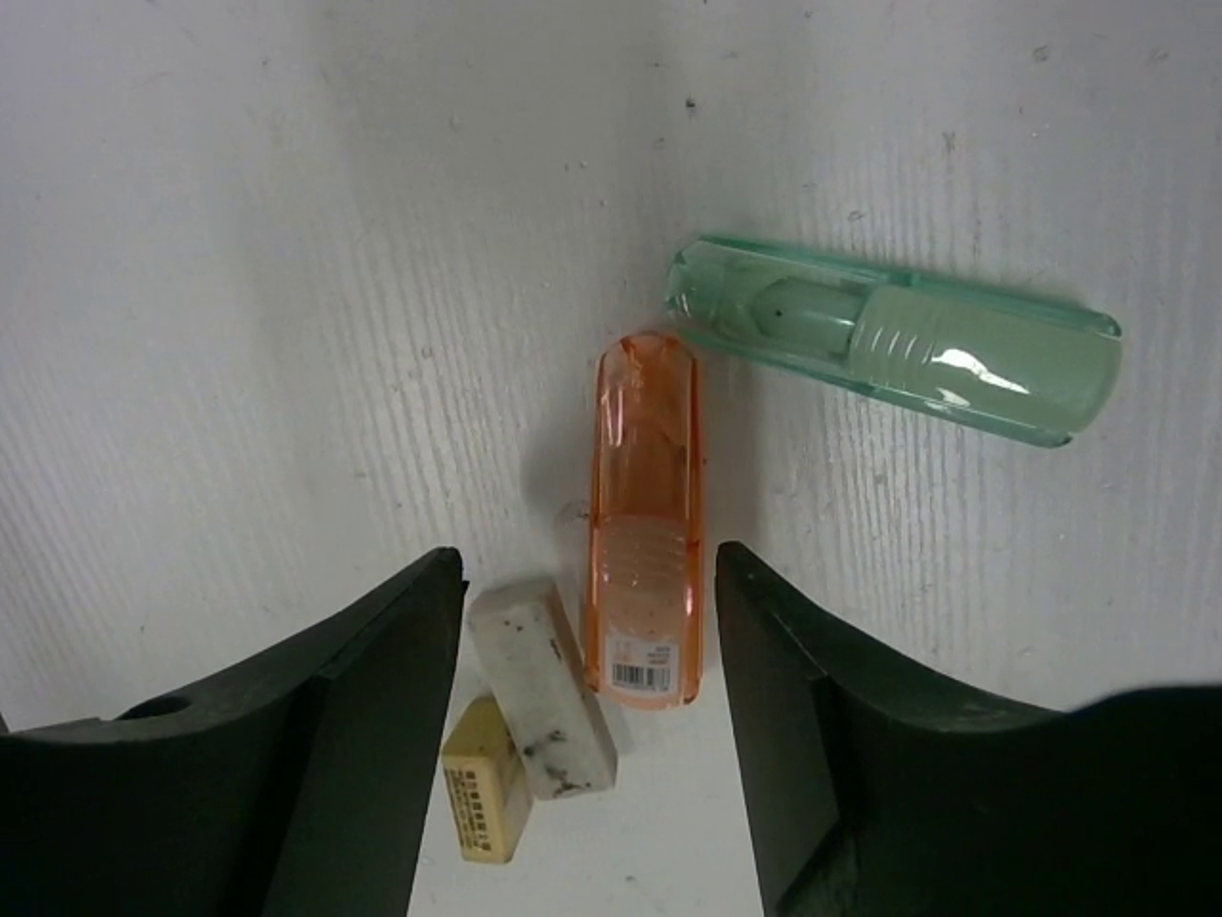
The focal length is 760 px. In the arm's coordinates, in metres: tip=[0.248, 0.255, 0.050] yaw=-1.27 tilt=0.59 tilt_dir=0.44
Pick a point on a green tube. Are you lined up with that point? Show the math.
Green tube: pixel (1020, 367)
Going straight down, the gripper lands at: (595, 537)
Error right in the picture ≈ 0.081 m
Error up in the picture ≈ 0.037 m
Picture right, in the arm's axes = (cos(yaw), sin(yaw)) = (cos(-1.27), sin(-1.27)) = (0.296, -0.955)
Picture up, in the arm's axes = (-sin(yaw), cos(yaw)) = (0.955, 0.296)
Move = error right * picture right + error up * picture up = 0.081 * (0.296, -0.955) + 0.037 * (0.955, 0.296) = (0.059, -0.066) m
Goal = tip + move = (0.248, 0.255) + (0.059, -0.066) = (0.307, 0.189) m
Length of the move = sqrt(0.059^2 + (-0.066)^2) = 0.089 m
Lined up (within 0.02 m)? 0.089 >= 0.02, so no
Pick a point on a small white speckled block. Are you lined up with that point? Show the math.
Small white speckled block: pixel (527, 650)
Going straight down, the gripper lands at: (595, 537)
Error right in the picture ≈ -0.017 m
Error up in the picture ≈ -0.030 m
Picture right, in the arm's axes = (cos(yaw), sin(yaw)) = (cos(-1.27), sin(-1.27)) = (0.296, -0.955)
Picture up, in the arm's axes = (-sin(yaw), cos(yaw)) = (0.955, 0.296)
Move = error right * picture right + error up * picture up = -0.017 * (0.296, -0.955) + (-0.030) * (0.955, 0.296) = (-0.034, 0.007) m
Goal = tip + move = (0.248, 0.255) + (-0.034, 0.007) = (0.214, 0.262) m
Length of the move = sqrt((-0.034)^2 + 0.007^2) = 0.035 m
Lined up (within 0.02 m)? 0.035 >= 0.02, so no
